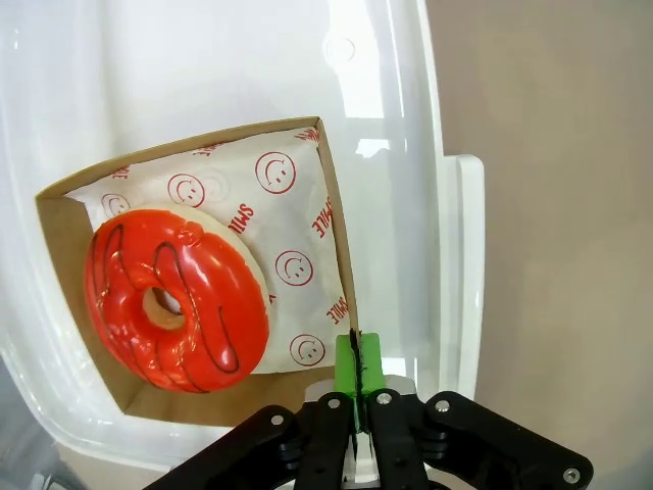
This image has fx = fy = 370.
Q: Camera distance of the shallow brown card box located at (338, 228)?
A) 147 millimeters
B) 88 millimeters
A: A
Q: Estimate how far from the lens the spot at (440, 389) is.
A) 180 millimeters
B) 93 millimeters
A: A
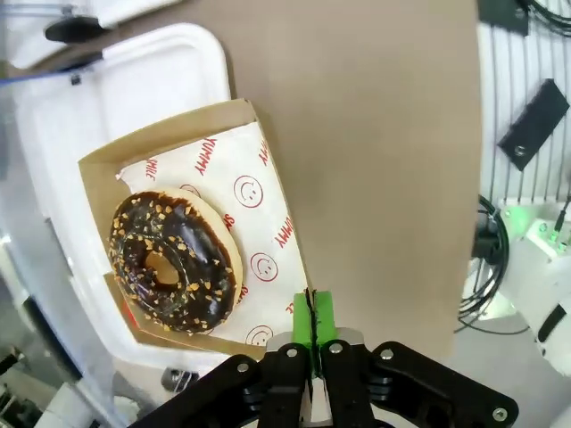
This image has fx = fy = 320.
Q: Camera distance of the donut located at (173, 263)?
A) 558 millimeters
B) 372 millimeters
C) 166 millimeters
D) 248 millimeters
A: C
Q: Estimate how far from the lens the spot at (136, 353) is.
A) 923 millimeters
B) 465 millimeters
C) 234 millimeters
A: B
